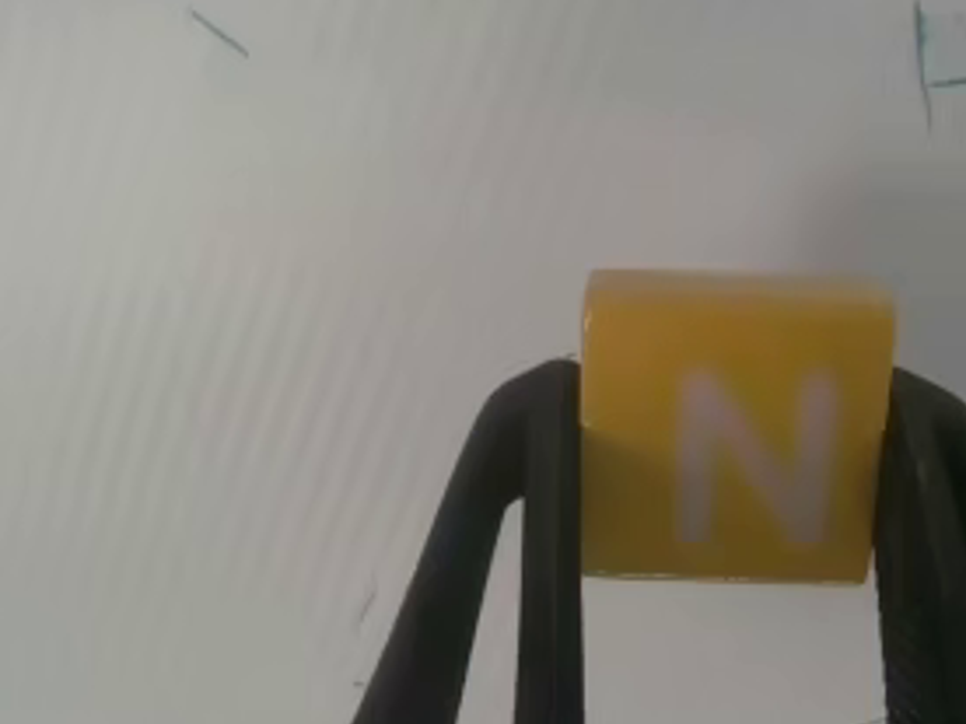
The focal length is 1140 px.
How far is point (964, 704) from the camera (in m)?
0.086
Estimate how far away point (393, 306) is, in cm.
18.9
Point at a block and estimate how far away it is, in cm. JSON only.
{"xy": [729, 358], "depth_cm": 11.6}
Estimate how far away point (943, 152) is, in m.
0.181
